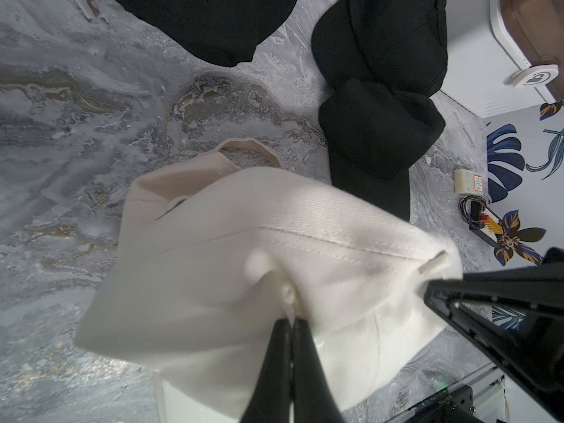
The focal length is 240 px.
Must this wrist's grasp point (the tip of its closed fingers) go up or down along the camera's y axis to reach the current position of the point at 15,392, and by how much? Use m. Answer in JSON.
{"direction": "down", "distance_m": 0.064}

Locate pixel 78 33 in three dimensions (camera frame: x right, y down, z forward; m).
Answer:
(-0.158, -0.130, 0.186)

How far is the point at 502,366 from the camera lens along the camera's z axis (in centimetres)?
15.2

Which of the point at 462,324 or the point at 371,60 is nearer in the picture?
the point at 462,324

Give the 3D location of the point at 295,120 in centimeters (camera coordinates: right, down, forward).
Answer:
(1.7, -10.6, 28.7)

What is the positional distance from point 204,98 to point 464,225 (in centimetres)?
57.4

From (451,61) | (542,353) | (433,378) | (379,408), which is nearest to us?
(542,353)

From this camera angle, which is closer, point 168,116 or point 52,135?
point 52,135

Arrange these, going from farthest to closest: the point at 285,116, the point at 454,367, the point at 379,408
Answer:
the point at 454,367
the point at 379,408
the point at 285,116

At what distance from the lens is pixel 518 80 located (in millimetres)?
383

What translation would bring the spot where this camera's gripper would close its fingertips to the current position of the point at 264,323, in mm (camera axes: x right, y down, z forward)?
(-12, -1, 7)

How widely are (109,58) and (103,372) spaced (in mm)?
231

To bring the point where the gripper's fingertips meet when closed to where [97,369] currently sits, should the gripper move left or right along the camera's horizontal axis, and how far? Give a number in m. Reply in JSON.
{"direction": "left", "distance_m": 0.142}

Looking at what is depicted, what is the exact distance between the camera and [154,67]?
0.693 feet

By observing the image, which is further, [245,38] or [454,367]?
[454,367]

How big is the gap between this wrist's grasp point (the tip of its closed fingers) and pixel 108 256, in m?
0.170

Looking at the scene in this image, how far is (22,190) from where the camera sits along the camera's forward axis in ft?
0.561

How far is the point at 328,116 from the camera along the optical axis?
11.53 inches

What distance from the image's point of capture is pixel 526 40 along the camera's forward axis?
1.069ft

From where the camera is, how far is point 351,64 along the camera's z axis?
315 millimetres

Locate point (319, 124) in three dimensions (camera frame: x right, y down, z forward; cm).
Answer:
(5.0, -10.8, 30.5)

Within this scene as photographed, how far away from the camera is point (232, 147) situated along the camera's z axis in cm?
24.6

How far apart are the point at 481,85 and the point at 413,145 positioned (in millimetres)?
308

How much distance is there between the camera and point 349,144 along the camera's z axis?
0.970ft

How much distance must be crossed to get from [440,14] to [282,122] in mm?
277

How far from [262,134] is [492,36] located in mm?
370

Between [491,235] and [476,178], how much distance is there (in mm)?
142
